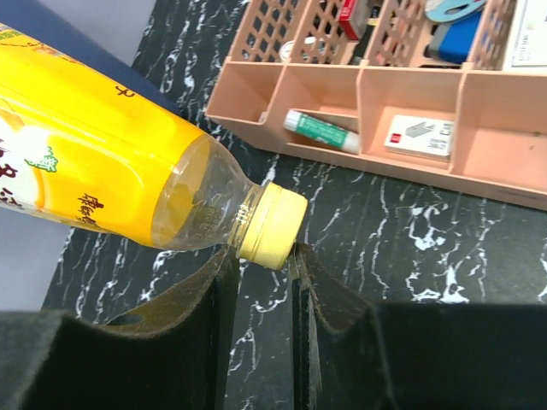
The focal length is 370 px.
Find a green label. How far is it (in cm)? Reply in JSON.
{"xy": [321, 131], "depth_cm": 34.8}
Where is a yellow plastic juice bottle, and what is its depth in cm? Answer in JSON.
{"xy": [47, 143], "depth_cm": 11.3}
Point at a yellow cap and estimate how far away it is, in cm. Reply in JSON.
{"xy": [279, 213], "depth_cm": 13.0}
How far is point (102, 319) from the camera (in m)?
0.530
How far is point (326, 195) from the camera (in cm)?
39.0
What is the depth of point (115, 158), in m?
0.114
